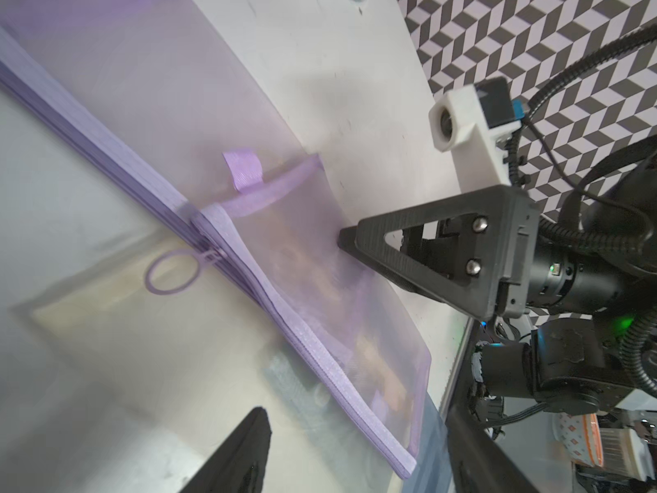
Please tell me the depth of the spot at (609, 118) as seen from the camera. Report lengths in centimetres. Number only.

41.4

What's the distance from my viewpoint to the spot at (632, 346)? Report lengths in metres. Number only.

0.174

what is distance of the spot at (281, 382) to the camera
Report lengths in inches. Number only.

7.0

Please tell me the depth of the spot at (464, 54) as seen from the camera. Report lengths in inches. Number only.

18.4

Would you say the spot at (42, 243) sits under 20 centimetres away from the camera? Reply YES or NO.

YES

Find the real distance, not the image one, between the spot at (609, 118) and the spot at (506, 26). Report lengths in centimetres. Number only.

20.4

